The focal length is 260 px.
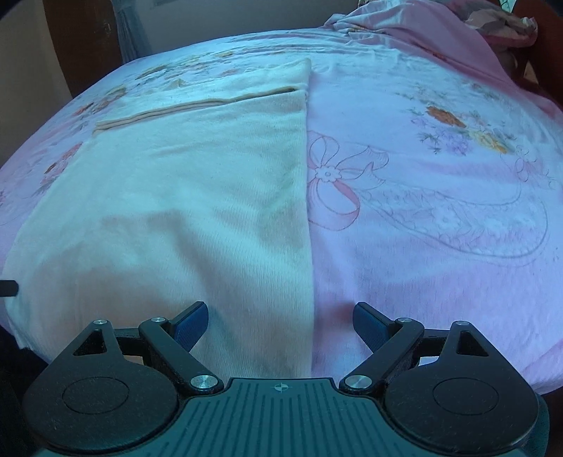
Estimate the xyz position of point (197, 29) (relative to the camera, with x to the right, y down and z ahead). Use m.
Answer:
(-0.609, -1.604, 1.411)

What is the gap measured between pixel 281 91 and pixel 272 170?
17.9cm

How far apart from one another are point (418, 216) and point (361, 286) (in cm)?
7.7

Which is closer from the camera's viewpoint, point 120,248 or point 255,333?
point 255,333

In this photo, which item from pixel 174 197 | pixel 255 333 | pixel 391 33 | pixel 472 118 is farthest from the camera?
pixel 391 33

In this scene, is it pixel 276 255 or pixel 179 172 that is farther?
pixel 179 172

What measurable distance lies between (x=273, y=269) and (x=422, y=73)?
55.4cm

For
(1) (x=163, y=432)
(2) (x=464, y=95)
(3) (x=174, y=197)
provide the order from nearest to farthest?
(1) (x=163, y=432) → (3) (x=174, y=197) → (2) (x=464, y=95)

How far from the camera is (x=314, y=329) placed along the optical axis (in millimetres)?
142

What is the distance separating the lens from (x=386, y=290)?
0.15 m

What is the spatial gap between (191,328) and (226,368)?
0.04 meters

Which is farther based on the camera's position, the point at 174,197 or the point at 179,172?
the point at 179,172

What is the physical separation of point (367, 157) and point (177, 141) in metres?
0.21

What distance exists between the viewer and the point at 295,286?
15.5 centimetres

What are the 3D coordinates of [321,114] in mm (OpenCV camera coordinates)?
(51, -155, 286)

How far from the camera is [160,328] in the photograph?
8.5 cm

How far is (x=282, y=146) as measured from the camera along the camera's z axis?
24.4 centimetres

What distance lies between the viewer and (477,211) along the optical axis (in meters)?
0.18

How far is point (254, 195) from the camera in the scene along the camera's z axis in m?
0.21

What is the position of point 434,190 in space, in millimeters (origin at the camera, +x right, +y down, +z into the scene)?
(133, -46, 196)

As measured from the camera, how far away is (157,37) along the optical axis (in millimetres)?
1439

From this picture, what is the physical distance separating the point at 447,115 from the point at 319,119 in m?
0.20

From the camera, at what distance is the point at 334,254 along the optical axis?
6.65 inches
